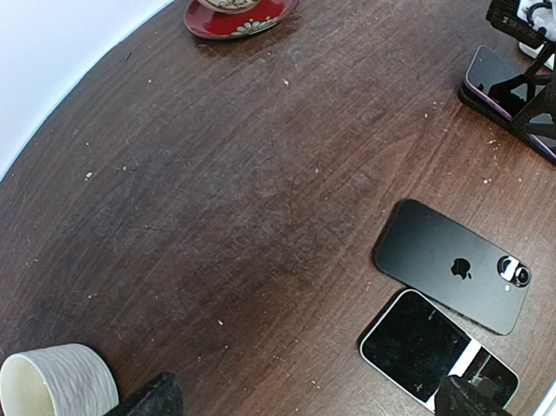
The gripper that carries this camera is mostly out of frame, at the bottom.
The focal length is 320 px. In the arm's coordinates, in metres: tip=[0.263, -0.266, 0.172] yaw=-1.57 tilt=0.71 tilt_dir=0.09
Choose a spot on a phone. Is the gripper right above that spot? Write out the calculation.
Phone: pixel (415, 345)
Where the gripper would land: (324, 352)
Offset right in the image ≈ 0.075 m
Offset up in the image ≈ 0.003 m
Image right, in the arm's axes = (cos(yaw), sin(yaw)) = (cos(-1.57), sin(-1.57)) = (0.001, -1.000)
Image up, in the arm's axes = (-sin(yaw), cos(yaw)) = (1.000, 0.001)
Move = offset right × image right + offset up × image up = 0.075 × (0.001, -1.000) + 0.003 × (1.000, 0.001) = (0.003, -0.075) m
Goal = tip + move = (0.263, -0.266) + (0.003, -0.075) = (0.266, -0.341) m
Length of the move = √(0.003² + (-0.075)²) = 0.075 m
Lined up (within 0.02 m)? 0.075 ≥ 0.02, so no
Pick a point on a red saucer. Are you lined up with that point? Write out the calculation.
Red saucer: pixel (207, 23)
Where the gripper would land: (324, 352)
Offset right in the image ≈ -0.142 m
Offset up in the image ≈ 0.381 m
Image right, in the arm's axes = (cos(yaw), sin(yaw)) = (cos(-1.57), sin(-1.57)) = (0.001, -1.000)
Image up, in the arm's axes = (-sin(yaw), cos(yaw)) = (1.000, 0.001)
Move = offset right × image right + offset up × image up = -0.142 × (0.001, -1.000) + 0.381 × (1.000, 0.001) = (0.381, 0.142) m
Goal = tip + move = (0.263, -0.266) + (0.381, 0.142) = (0.644, -0.124) m
Length of the move = √(0.381² + 0.142²) = 0.407 m
Lined up (within 0.02 m)? 0.407 ≥ 0.02, so no
